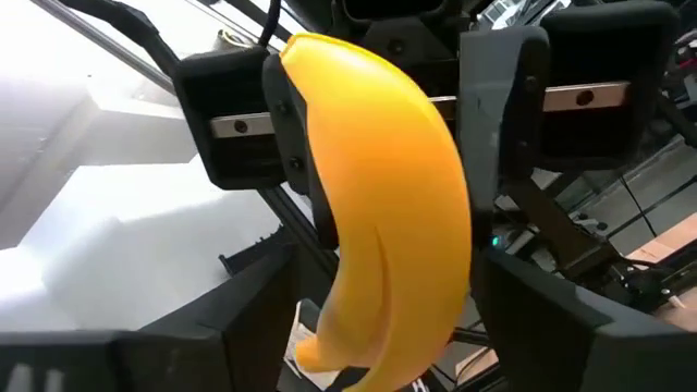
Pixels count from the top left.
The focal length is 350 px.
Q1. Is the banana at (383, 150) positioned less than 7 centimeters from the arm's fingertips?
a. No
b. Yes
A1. b. Yes

